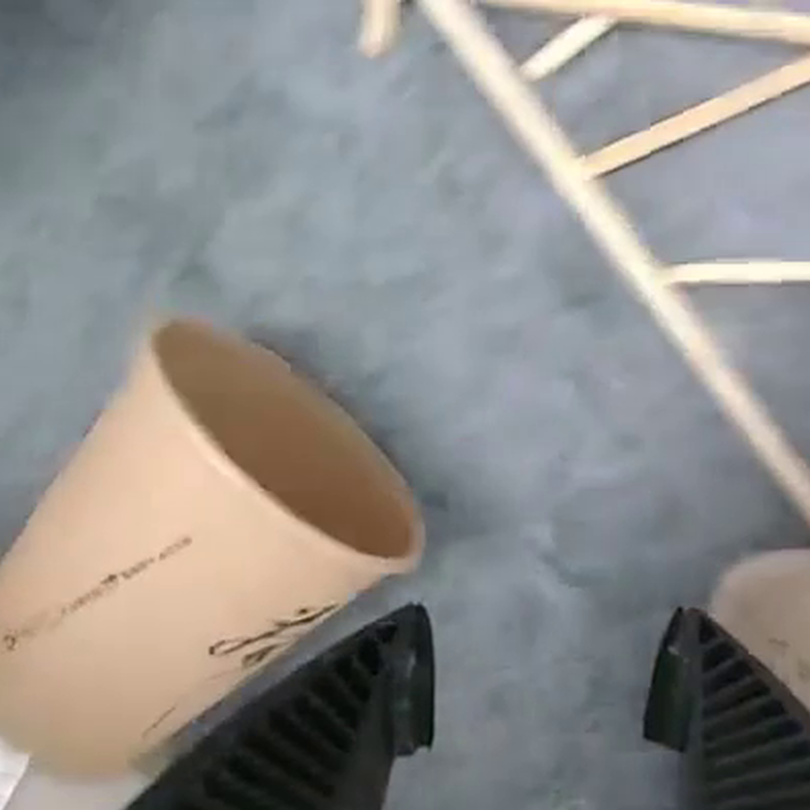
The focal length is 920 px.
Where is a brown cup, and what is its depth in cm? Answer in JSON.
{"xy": [226, 506], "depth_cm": 16.0}
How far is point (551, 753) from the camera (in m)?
0.27
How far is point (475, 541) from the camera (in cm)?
25.2
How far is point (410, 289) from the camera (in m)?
0.23
